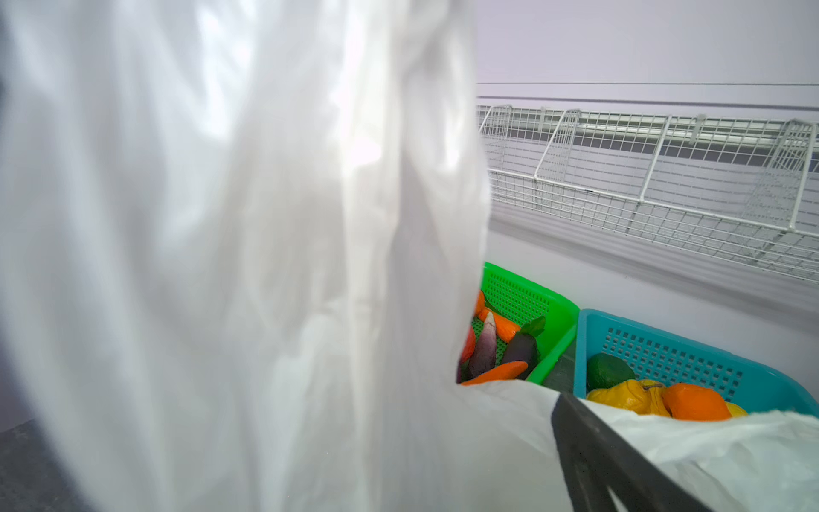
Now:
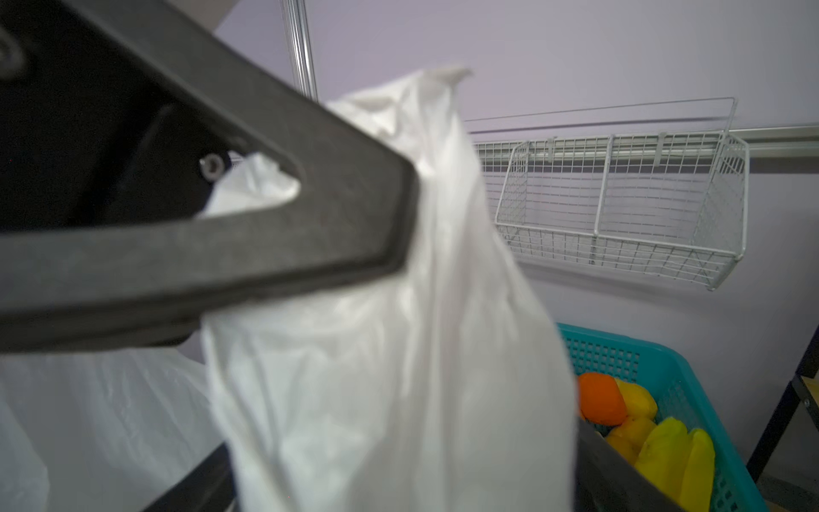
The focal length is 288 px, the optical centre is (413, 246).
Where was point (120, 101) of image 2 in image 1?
out of view
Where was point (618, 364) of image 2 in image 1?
[713, 380]
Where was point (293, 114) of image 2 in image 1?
out of view
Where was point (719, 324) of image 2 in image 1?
out of view
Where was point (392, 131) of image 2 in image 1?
out of view
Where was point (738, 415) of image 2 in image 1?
out of view
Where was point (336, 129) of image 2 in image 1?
moved
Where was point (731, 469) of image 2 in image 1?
out of view
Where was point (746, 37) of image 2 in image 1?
out of view
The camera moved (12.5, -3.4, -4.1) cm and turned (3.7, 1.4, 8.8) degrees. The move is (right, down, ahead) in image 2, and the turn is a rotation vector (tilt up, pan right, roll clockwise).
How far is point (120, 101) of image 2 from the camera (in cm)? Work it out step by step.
In image 1: out of view, so can't triangulate
Depth by eye ≈ 5.5 cm
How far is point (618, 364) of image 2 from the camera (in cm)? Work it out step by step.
In image 1: (713, 380)
Lens distortion: small
Without the rotation = (713, 380) rotated by (-3.7, -1.4, -8.8) degrees = (725, 352)
Shift in x = 725 − 618 = 107 px
Pixels from centre = 725 − 413 = 312 px
Depth = (focal length × move right − pixels from centre × move ahead) / shift = (288 × 12.5 − 312 × (-4.1)) / 107 = (3600 − (-1279.2)) / 107 = 4879.2 / 107 = 45.6 cm
